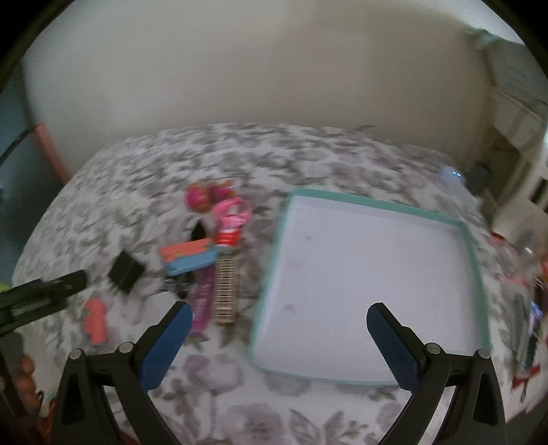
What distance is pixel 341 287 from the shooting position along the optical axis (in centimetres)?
23.3

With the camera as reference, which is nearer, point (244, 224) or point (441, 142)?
point (244, 224)

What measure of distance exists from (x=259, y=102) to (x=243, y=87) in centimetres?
6.5

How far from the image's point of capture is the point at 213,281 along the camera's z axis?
239 millimetres

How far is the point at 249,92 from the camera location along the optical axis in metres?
0.467

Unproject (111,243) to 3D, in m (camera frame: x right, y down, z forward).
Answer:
(-0.299, 0.003, 0.293)

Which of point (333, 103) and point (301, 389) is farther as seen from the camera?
point (333, 103)

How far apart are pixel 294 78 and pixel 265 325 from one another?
0.550 m

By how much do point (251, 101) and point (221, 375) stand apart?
0.608 m

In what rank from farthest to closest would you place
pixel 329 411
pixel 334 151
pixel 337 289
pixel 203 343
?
1. pixel 334 151
2. pixel 337 289
3. pixel 203 343
4. pixel 329 411

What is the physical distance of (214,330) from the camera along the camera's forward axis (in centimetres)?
21.3

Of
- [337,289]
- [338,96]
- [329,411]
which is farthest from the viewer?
[338,96]

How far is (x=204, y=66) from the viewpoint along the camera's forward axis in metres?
0.414

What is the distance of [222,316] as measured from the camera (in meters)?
0.208

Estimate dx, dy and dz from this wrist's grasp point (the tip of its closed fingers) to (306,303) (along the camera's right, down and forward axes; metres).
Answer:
(0.030, 0.032, 0.096)

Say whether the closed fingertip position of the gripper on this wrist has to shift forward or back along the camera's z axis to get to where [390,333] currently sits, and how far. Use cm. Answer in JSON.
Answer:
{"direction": "back", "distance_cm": 5.4}

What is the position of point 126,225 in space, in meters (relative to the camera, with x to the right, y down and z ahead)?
(-0.276, -0.029, 0.314)

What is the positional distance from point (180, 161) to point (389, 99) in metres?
0.542

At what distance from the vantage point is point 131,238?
0.970 ft

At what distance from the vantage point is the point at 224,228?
26.9 centimetres

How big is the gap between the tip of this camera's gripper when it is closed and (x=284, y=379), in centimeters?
11.4

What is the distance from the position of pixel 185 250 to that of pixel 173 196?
0.165m

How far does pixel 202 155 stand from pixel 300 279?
0.351 metres

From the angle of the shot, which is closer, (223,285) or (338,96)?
(223,285)

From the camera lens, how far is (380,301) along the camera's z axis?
0.717 feet

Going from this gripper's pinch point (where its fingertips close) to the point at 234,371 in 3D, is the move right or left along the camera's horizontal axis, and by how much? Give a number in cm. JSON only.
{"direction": "left", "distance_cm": 4.5}

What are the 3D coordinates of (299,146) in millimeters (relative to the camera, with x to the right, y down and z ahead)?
(46, -203, 418)
